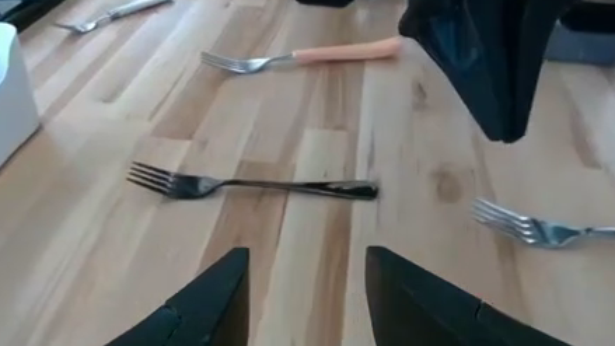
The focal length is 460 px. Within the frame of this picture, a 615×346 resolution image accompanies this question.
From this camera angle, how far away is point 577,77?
17.55 inches

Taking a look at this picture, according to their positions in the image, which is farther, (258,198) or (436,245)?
(258,198)

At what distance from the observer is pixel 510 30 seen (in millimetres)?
201

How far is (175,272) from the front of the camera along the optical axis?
0.863 feet

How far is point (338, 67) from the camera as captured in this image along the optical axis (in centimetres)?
46.0

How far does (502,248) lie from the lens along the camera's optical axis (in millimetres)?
285

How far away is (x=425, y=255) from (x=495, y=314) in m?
0.211

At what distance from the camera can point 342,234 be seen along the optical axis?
290 mm

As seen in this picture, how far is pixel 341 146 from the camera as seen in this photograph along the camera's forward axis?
0.360 m

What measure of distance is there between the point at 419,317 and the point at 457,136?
31.7 cm

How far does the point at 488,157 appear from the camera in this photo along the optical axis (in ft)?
1.158

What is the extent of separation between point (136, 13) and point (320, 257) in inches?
17.68

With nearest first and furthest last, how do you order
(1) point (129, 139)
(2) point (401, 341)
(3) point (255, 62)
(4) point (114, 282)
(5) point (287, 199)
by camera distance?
(2) point (401, 341) < (4) point (114, 282) < (5) point (287, 199) < (1) point (129, 139) < (3) point (255, 62)

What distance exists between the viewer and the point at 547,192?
32.4 cm

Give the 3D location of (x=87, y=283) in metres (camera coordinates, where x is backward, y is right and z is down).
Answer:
(-0.255, -0.130, 0.065)

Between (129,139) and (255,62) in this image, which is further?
(255,62)

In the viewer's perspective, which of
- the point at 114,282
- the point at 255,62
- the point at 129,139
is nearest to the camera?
the point at 114,282

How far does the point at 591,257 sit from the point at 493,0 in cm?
17.2

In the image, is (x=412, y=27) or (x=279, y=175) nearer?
(x=412, y=27)

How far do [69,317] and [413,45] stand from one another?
0.417 metres

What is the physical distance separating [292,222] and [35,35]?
42.8 centimetres

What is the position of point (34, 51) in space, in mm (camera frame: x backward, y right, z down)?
(-488, -306, -137)

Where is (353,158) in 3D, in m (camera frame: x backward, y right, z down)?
(-0.349, 0.034, -0.010)
